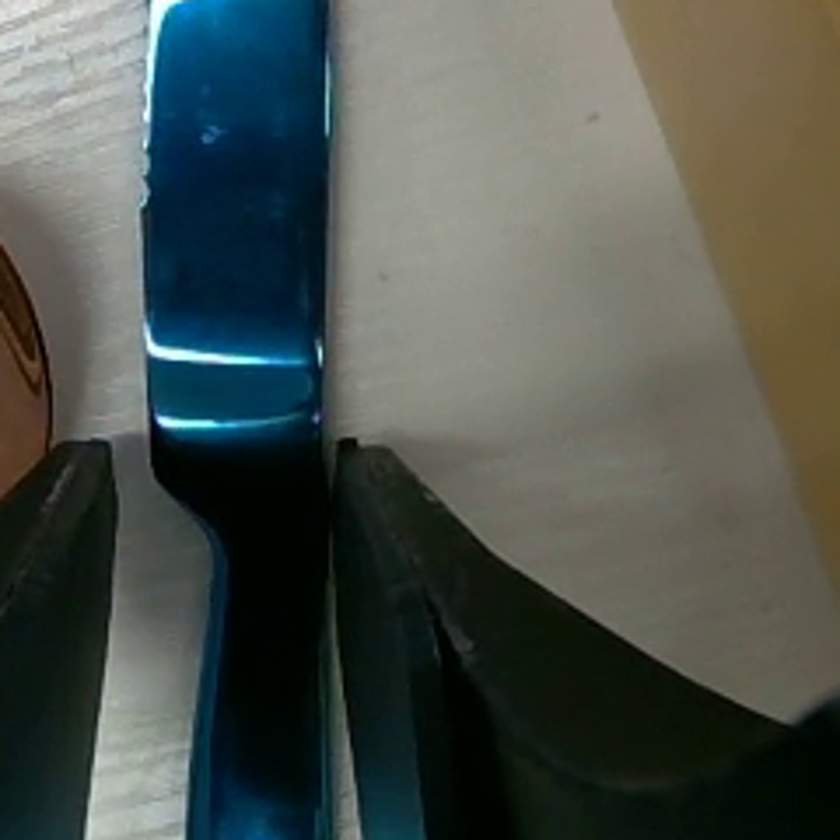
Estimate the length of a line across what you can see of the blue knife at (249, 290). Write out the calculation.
True span ≈ 1.9 cm
Opposite edges: (145, 291), (324, 290)
Span in the image = √((324 - 145)² + (291 - 290)²) = 179 px
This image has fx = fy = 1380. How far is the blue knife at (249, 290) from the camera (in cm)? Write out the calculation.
Distance from the camera = focal length · true span / span in the image = 1380 · 1.9 / 179 = 14.6 cm
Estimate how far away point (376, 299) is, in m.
0.15
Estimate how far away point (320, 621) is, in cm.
15.2
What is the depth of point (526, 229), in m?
0.15
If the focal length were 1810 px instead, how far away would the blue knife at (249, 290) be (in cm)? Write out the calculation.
Distance from the camera = focal length · true span / span in the image = 1810 · 1.9 / 179 = 19.2 cm
